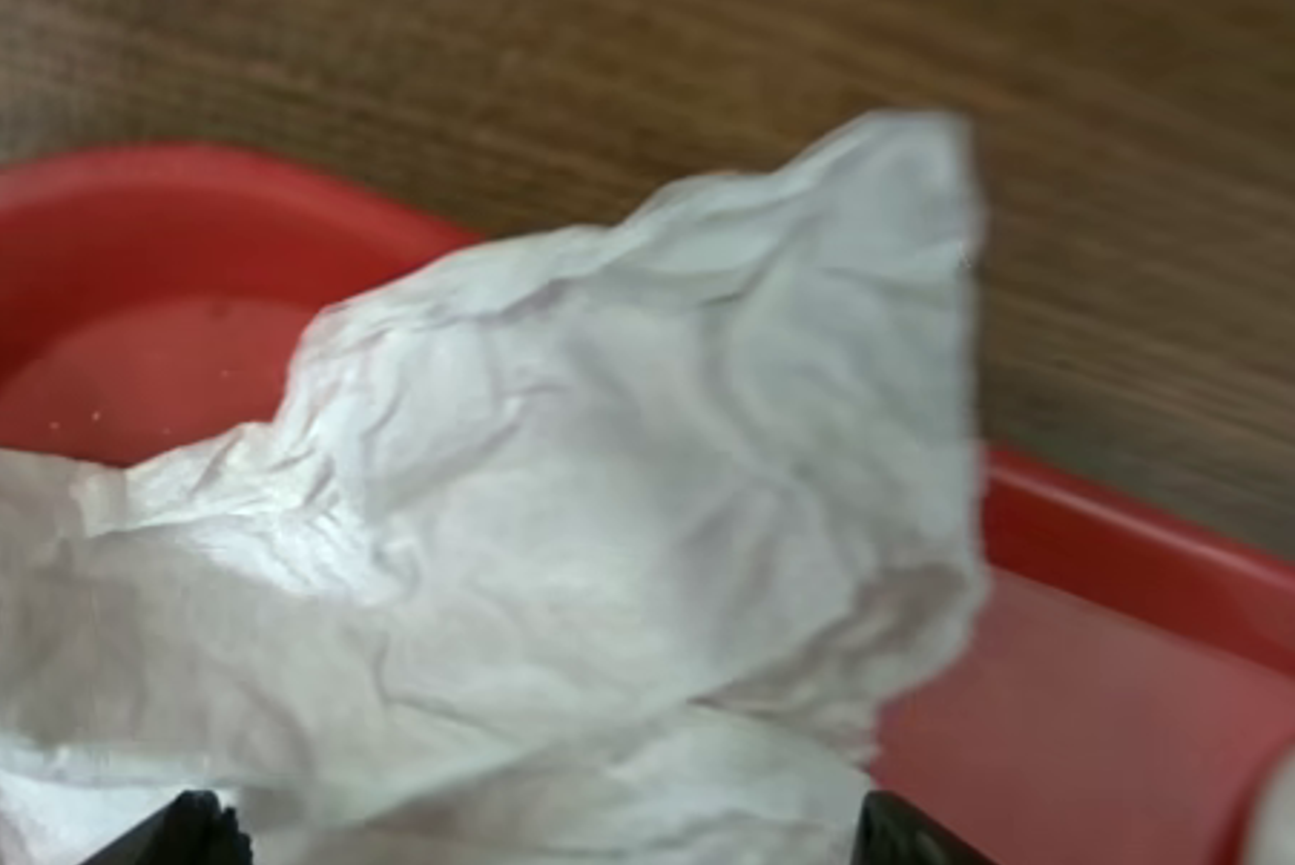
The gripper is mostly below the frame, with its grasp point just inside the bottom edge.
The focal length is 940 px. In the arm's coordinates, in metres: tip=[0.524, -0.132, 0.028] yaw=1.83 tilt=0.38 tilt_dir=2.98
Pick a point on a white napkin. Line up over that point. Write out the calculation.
White napkin: pixel (506, 613)
Going straight down, the gripper lands at: (513, 756)
Offset right in the picture: about 0.000 m
Offset up in the picture: about 0.019 m
Picture right, in the arm's axes = (cos(yaw), sin(yaw)) = (cos(1.83), sin(1.83)) = (-0.256, 0.967)
Picture up, in the arm's axes = (-sin(yaw), cos(yaw)) = (-0.967, -0.256)
Move = offset right * picture right + offset up * picture up = 0.000 * (-0.256, 0.967) + 0.019 * (-0.967, -0.256) = (-0.018, -0.005) m
Goal = tip + move = (0.524, -0.132) + (-0.018, -0.005) = (0.506, -0.137) m
Length of the move = sqrt((-0.018)^2 + (-0.005)^2) = 0.019 m
Lined up already (within 0.02 m)? 0.019 < 0.02, so yes
